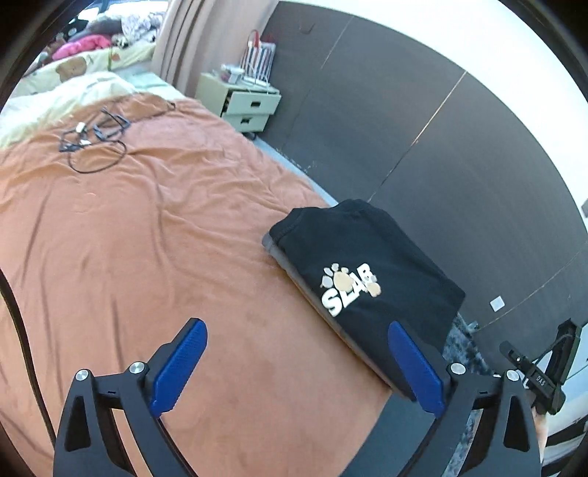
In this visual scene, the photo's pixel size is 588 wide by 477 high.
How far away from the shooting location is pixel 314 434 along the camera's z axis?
219mm

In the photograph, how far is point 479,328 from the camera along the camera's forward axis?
105.5 cm

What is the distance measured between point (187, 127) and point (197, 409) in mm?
632

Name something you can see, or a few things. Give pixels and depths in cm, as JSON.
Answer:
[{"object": "folded black T-shirt", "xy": [362, 279], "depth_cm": 33.6}, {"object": "orange bedspread", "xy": [146, 237], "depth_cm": 28.7}]

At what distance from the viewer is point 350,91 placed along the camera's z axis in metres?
0.960

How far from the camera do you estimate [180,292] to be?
266 mm

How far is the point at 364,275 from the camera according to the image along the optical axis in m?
0.340

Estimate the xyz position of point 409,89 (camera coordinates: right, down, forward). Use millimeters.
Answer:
(558, -816, 780)

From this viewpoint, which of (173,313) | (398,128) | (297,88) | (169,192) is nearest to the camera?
(173,313)

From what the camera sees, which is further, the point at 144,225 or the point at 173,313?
the point at 144,225

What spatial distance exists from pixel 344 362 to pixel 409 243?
0.289 meters

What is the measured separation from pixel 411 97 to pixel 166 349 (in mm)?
1253

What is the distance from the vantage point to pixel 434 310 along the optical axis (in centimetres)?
34.6

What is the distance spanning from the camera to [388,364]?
0.269 m

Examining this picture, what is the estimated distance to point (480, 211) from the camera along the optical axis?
847mm

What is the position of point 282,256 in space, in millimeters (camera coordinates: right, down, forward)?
(-19, 1, 317)

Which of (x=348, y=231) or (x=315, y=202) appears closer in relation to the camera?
(x=348, y=231)

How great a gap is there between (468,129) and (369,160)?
582 mm
